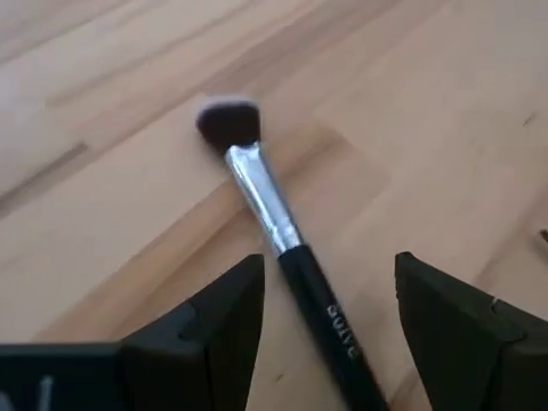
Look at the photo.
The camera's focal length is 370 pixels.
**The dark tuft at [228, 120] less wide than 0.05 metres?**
yes

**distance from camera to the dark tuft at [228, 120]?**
around 0.146 metres

